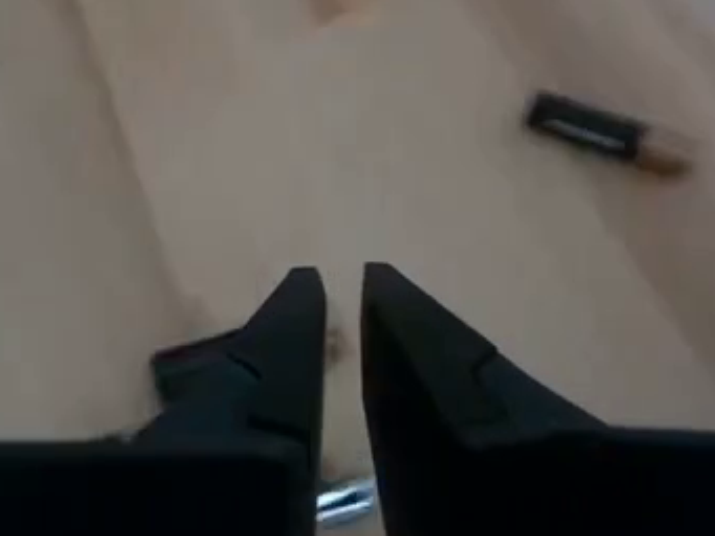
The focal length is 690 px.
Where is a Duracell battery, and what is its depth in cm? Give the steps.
Pixel: (640, 145)
Opposite edges: (530, 109), (689, 160)
Span in the image = sqrt((689 - 530)^2 + (160 - 109)^2) = 167 px
True span: about 4.2 cm
Distance = focal length * true span / span in the image = 690 * 4.2 / 167 = 17.4 cm
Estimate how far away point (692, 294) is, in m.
0.166
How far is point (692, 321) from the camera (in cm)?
16.3
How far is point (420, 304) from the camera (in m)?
0.086
